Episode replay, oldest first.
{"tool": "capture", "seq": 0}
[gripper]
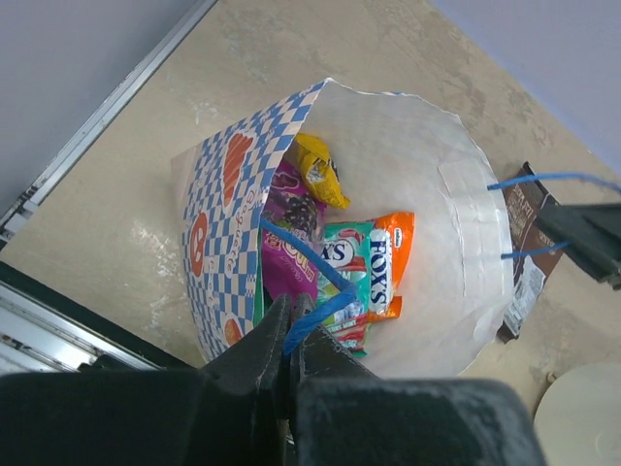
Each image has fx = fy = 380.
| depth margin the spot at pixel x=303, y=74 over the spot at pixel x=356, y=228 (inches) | 4 |
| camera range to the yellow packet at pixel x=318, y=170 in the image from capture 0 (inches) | 17 |
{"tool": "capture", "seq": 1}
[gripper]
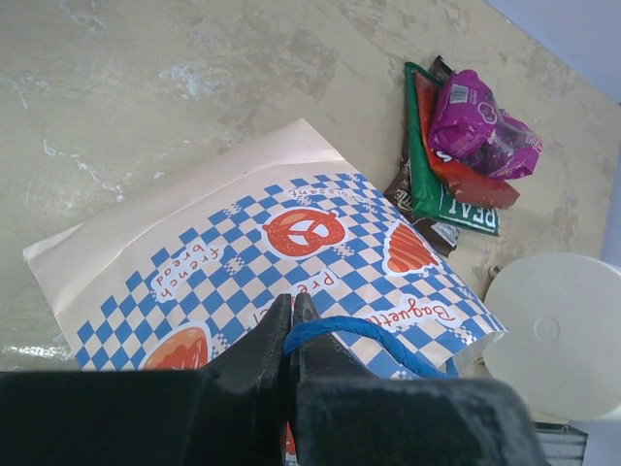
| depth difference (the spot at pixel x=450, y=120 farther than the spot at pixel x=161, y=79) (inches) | 3 |
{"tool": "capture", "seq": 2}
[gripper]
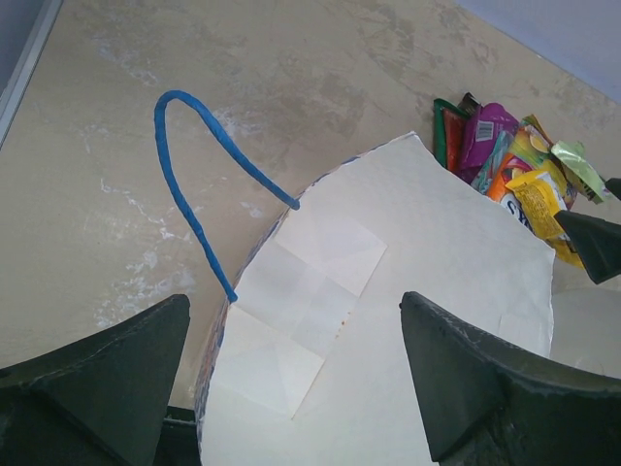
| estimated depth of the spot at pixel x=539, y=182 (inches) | 17 |
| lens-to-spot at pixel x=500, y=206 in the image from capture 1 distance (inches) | 22 |
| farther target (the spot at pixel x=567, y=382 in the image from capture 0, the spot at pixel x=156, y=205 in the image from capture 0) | spot at pixel x=567, y=382 in the image from capture 0 |
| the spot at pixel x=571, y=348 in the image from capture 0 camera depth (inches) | 26 |
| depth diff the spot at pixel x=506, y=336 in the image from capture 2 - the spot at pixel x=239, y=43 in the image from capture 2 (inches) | -7 |
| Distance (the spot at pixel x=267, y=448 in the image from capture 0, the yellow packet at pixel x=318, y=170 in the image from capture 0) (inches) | 15 |
